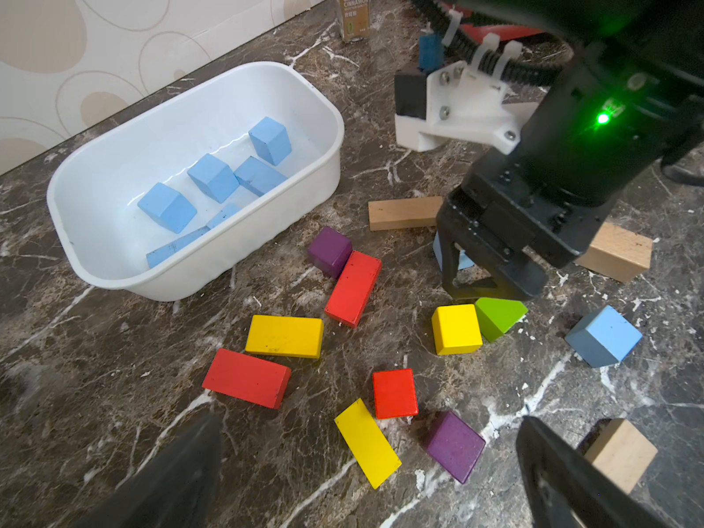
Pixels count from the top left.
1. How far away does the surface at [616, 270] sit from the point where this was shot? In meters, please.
0.246
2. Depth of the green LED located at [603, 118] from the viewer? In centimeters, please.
11.2
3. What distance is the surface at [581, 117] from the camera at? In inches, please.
4.6
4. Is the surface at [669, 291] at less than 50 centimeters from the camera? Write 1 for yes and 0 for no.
1
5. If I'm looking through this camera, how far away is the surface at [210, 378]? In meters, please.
0.238
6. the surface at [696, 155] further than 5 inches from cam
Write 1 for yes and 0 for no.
1
